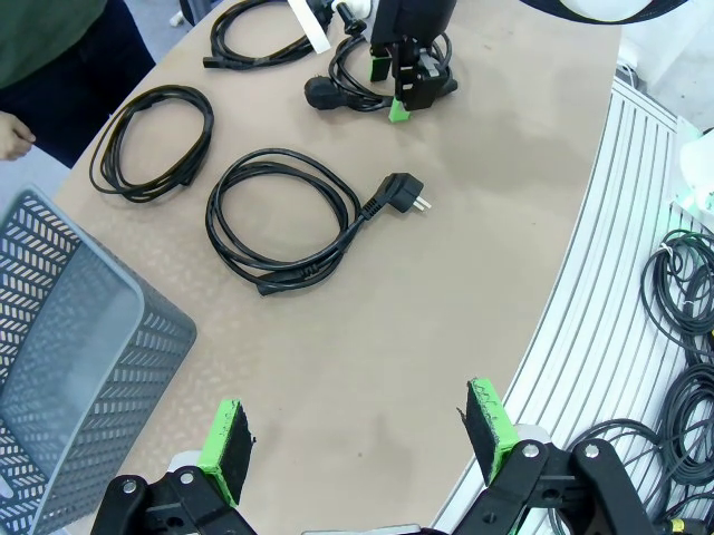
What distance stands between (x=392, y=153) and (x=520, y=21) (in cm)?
33.3

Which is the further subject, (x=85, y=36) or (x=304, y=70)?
(x=85, y=36)

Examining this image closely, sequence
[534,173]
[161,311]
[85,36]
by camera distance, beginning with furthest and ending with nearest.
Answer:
[85,36] > [534,173] > [161,311]

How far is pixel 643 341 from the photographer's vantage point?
0.52 metres

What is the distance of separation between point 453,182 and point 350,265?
5.75 inches

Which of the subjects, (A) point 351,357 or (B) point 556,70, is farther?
(B) point 556,70

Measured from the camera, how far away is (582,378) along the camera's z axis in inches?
20.07

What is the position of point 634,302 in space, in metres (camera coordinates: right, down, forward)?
(0.441, 0.047, 0.533)

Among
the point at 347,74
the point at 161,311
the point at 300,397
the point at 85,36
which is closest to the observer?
the point at 161,311

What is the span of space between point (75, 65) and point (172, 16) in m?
1.47

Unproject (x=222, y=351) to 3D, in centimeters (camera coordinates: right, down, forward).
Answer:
(-13.2, 7.8, 38.1)

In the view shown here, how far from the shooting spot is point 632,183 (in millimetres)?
581

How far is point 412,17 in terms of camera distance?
31.1 centimetres

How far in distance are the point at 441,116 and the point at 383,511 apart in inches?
17.08

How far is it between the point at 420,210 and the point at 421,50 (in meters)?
0.17

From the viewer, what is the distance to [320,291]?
0.40m

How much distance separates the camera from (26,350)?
37.5 centimetres

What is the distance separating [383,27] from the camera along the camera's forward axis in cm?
32.6

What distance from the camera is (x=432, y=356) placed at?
14.90 inches

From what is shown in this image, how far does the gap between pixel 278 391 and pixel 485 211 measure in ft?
0.93

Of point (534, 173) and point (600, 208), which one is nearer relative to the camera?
point (534, 173)

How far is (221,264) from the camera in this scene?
404mm

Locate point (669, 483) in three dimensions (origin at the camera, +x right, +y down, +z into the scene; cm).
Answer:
(51.1, 34.3, 44.5)
